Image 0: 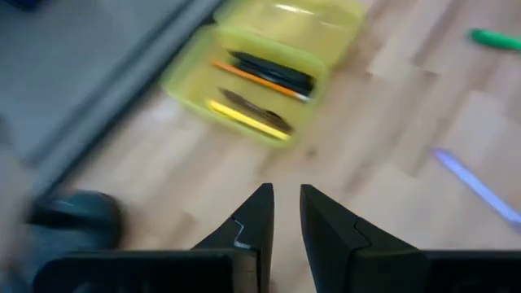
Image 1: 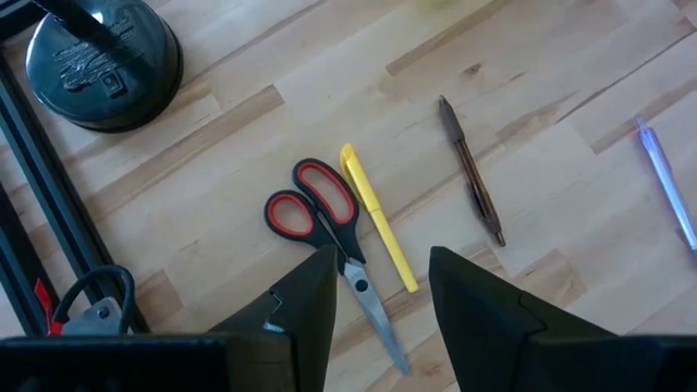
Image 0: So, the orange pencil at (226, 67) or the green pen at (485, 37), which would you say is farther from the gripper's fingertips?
green pen
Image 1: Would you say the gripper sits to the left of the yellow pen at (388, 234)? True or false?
True.
